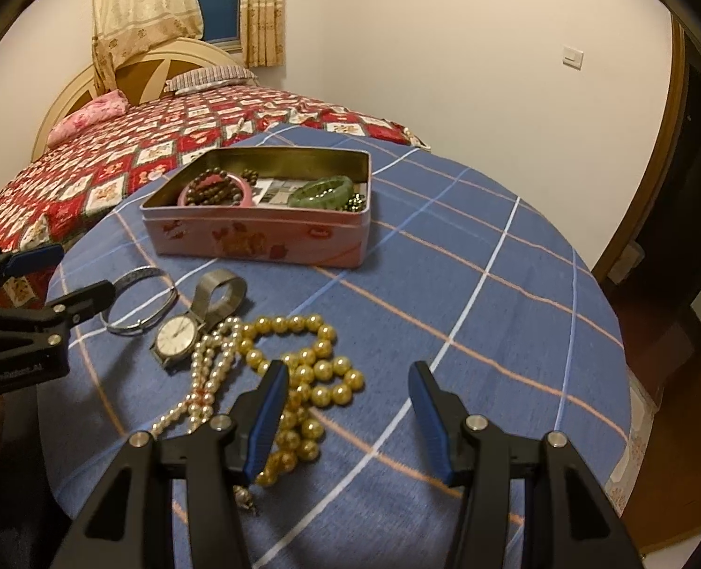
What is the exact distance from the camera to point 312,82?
82.26 inches

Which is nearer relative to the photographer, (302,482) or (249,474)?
(249,474)

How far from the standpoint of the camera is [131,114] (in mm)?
1052

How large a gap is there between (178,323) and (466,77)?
5.313 ft

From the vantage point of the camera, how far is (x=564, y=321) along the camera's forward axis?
191 millimetres

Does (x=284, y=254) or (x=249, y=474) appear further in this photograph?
(x=284, y=254)

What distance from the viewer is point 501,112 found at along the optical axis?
105.8cm

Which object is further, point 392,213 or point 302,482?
point 392,213

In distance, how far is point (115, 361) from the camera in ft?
0.445

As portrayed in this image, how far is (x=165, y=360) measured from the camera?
0.460ft

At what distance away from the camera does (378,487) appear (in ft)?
0.360

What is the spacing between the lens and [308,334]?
0.176 meters

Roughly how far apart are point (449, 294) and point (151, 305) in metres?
0.229

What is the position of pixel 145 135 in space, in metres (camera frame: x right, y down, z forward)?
(-0.589, -0.441, 0.588)

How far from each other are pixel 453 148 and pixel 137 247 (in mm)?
1597

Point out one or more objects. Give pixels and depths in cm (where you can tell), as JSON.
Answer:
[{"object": "silver bangle", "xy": [138, 301]}, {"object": "wristwatch", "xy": [178, 339], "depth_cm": 14.9}, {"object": "dark doorway", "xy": [673, 210]}, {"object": "red patterned quilt", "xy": [167, 130]}, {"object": "blue checked cloth", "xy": [495, 313], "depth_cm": 20.0}, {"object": "green bangle", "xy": [324, 191]}]

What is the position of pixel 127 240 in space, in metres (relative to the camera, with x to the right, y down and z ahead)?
(-0.225, -0.047, 0.224)

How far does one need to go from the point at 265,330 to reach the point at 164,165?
0.420 meters
